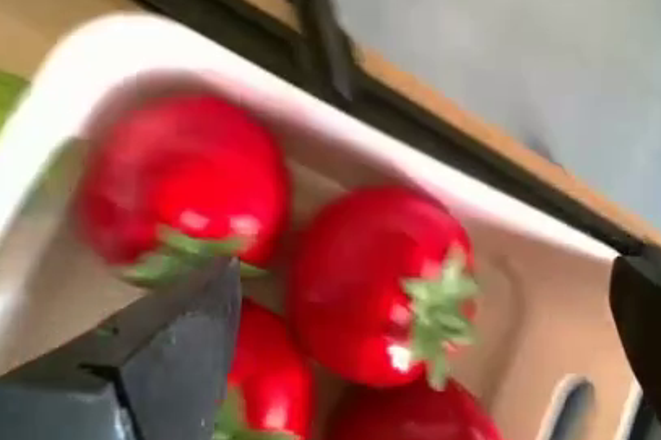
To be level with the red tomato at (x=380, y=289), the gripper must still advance 5.6cm.
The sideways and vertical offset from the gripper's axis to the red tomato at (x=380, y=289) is 1.1cm left and 3.3cm down.
